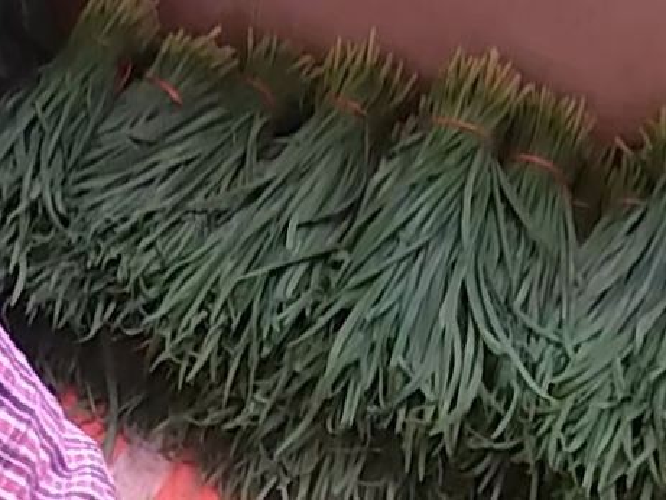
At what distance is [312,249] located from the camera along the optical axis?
1011mm

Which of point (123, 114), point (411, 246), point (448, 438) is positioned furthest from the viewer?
point (123, 114)

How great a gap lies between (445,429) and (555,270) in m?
0.26

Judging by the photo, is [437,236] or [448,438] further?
[437,236]

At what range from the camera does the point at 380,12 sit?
119.5 centimetres

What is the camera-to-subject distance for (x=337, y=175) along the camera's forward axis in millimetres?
1066

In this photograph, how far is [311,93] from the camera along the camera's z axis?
1179 millimetres

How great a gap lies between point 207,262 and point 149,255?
6.7 cm

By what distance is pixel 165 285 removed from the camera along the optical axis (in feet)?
3.32

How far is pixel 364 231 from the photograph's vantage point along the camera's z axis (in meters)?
1.00

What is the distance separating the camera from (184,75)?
1188 mm

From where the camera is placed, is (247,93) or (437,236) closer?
(437,236)

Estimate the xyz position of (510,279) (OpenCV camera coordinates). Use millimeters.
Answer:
(197, 33, 977)

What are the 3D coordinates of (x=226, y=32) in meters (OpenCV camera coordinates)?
(-0.150, -0.305, 1.235)

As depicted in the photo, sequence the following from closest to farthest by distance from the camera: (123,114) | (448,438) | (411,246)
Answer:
1. (448,438)
2. (411,246)
3. (123,114)

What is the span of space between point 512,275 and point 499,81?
0.29 m

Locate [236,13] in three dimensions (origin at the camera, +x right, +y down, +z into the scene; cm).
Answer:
(-13.6, -33.2, 123.5)

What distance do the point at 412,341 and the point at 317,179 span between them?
0.24 m

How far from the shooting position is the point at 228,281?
38.24 inches

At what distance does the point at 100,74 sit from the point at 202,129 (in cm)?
15.8

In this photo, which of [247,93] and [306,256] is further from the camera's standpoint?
[247,93]

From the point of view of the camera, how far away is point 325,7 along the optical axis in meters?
1.22

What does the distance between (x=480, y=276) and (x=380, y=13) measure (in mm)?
433
